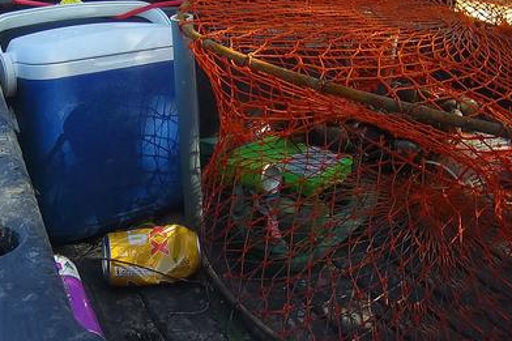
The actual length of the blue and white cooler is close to 0.43 m.
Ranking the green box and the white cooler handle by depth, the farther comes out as the white cooler handle.
